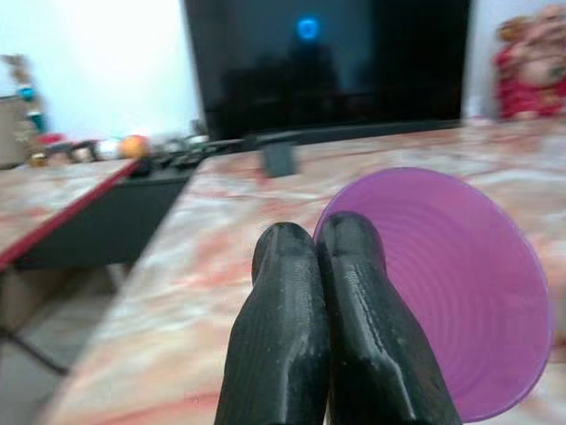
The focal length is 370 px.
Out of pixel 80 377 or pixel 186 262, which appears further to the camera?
pixel 186 262

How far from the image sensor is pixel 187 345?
0.310 metres

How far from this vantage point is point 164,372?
28.3cm

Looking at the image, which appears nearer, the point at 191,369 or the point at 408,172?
the point at 408,172

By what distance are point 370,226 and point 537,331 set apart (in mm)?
59

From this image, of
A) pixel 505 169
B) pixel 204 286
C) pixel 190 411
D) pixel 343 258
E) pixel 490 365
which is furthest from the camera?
pixel 505 169

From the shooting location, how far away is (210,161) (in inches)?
35.54

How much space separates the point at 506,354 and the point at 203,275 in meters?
0.344

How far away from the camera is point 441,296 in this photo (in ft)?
0.426

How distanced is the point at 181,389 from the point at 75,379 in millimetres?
88

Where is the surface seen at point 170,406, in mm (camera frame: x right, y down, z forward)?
(-79, 135, 255)

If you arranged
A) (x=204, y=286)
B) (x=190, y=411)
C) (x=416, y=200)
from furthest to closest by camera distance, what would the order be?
(x=204, y=286), (x=190, y=411), (x=416, y=200)

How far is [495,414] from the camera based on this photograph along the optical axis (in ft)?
0.313

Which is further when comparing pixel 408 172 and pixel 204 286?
pixel 204 286

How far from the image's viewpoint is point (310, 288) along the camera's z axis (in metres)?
0.070

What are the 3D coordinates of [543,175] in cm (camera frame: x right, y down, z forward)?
(41.4, -5.9, 57.1)

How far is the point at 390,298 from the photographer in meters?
0.067

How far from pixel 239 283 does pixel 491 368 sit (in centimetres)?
30.4

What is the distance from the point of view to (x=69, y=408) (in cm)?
26.1

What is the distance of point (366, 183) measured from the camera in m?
0.126

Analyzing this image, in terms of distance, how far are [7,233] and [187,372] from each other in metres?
0.491

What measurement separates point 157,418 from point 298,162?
2.043ft

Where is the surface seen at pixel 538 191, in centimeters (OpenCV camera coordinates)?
(36.6, -3.0, 51.5)
